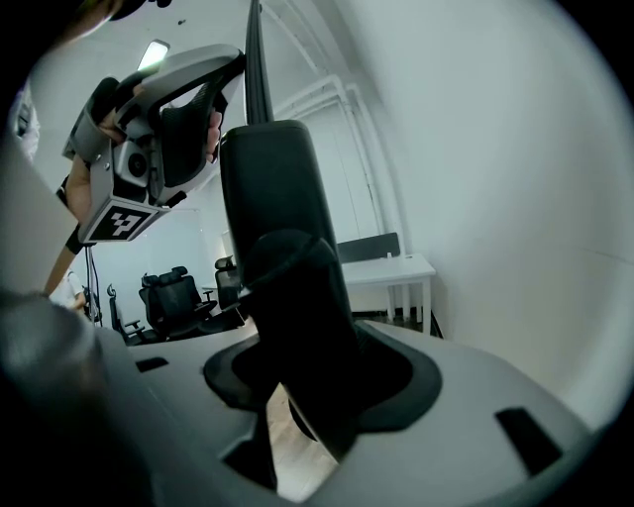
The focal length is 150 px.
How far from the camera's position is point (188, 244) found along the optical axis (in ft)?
7.630

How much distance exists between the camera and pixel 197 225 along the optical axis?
2493 millimetres

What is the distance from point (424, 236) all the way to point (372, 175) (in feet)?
2.563

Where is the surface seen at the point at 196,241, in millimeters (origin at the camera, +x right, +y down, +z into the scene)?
(-2406, -160, 2456)

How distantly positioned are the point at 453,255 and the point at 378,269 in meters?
0.531

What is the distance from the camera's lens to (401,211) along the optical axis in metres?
1.322

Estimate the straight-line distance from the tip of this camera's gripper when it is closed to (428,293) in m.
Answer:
1.021

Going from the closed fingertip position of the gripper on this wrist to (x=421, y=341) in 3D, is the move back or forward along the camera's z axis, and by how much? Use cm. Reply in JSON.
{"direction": "back", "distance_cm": 3.8}

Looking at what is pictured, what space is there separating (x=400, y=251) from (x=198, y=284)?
131.59 inches

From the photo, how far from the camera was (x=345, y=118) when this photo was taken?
4.472 ft

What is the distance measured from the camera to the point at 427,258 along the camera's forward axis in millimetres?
1257

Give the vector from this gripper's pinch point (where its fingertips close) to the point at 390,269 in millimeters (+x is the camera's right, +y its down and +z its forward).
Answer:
(531, 98, 922)

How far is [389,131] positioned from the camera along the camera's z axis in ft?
3.919

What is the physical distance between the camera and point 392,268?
1042mm

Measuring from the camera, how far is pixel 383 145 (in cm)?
126.0

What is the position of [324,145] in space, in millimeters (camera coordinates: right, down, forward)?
(61, -1217, 1539)

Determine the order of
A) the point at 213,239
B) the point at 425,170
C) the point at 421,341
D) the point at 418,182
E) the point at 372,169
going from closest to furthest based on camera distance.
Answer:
the point at 421,341 < the point at 425,170 < the point at 418,182 < the point at 372,169 < the point at 213,239

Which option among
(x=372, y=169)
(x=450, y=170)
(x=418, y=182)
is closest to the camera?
(x=450, y=170)

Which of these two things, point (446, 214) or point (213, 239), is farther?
point (213, 239)

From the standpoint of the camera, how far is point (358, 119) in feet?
4.331

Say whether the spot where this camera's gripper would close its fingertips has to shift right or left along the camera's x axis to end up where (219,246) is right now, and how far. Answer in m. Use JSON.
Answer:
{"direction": "left", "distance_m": 2.115}

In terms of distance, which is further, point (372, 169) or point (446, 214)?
point (372, 169)

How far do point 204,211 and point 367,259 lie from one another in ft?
10.583

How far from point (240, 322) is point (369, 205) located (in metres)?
1.837

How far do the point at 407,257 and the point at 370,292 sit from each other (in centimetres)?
59.3

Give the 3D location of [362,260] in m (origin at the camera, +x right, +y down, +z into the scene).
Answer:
(0.444, 0.121, 1.513)

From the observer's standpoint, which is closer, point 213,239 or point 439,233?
point 439,233
